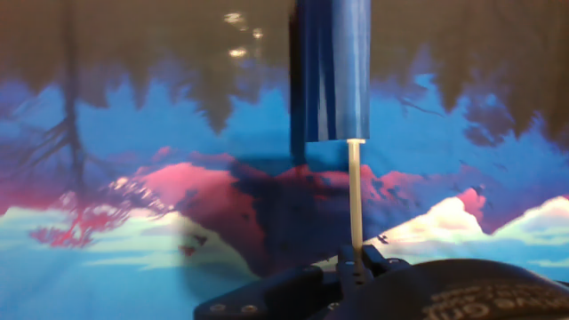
1. What's the z-distance of the surface at (343, 144) from the camera?
Depth: 19.0 inches.
2. Any idea how far the surface at (42, 17) is from the surface at (143, 278)?
Best guess: 12.1 inches.
3. What is the true 3D distance from the surface at (487, 190) to the surface at (149, 272)?
I get 17.0 inches.
4. Distance of the surface at (280, 36) relative to the surface at (284, 140)?
Estimated: 4.7 inches.
5. How far is the surface at (280, 36) from where the picture was taken?
I'd say 17.7 inches.
